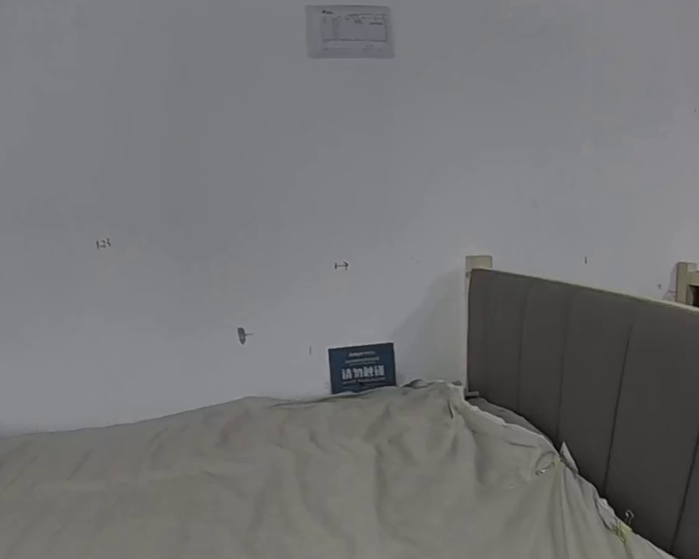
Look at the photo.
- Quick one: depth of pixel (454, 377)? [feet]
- approx. 4.3 ft
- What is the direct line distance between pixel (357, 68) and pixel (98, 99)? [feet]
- approx. 2.2 ft
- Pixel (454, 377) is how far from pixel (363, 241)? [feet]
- approx. 1.5 ft
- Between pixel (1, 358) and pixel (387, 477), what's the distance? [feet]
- approx. 3.7 ft
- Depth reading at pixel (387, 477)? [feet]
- approx. 2.3 ft
